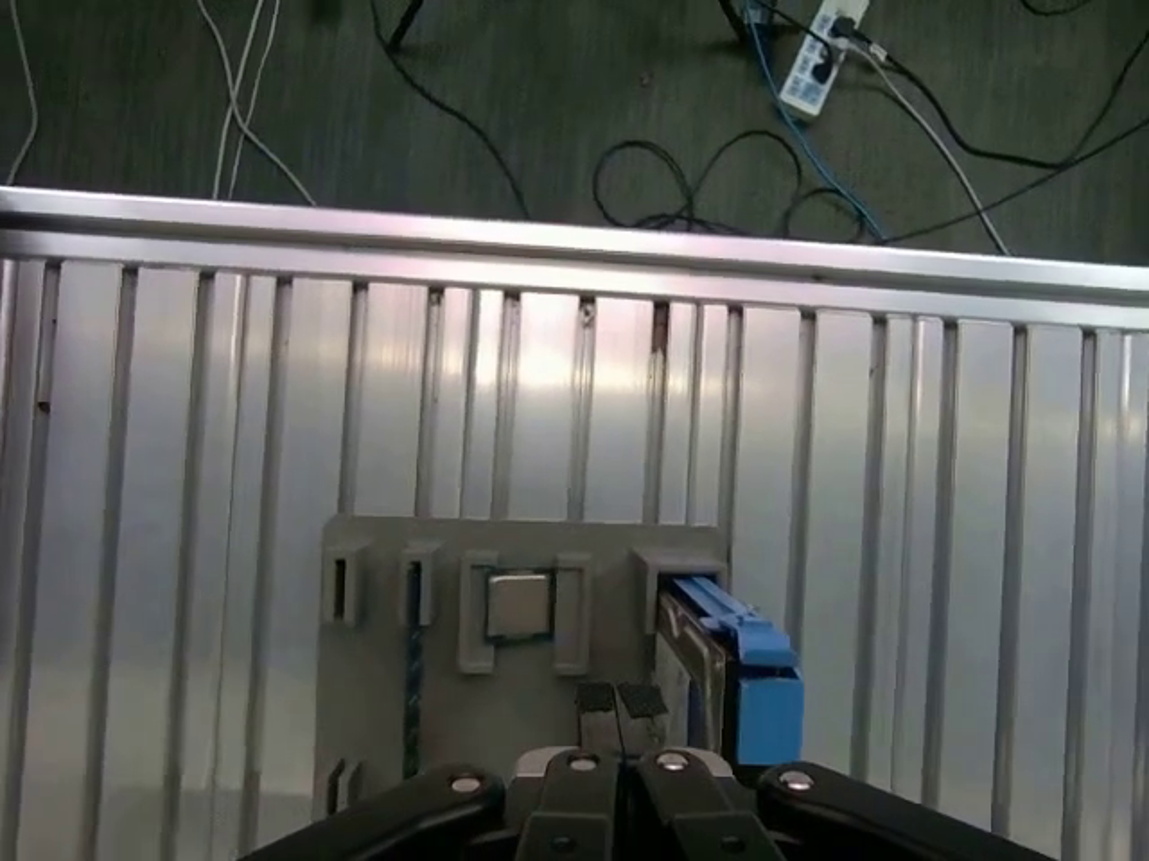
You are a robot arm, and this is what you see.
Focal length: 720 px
Judging by the image, how wide do you think the chip is? (Unit: millimeters) Leave out the unit. -> 33
Report the point-to-point distance between the chip at [523, 608] and the disk at [740, 669]. (Unit: millimeters) Leave out the unit. -> 157
What's the range from the camera to the disk? (Unit: millimeters) Leave out the unit. -> 219
What is the distance between the tray at [368, 720] and the slim memory module at [415, 673], measured point to point? (Unit: millimeters) Leave out the unit. -> 39
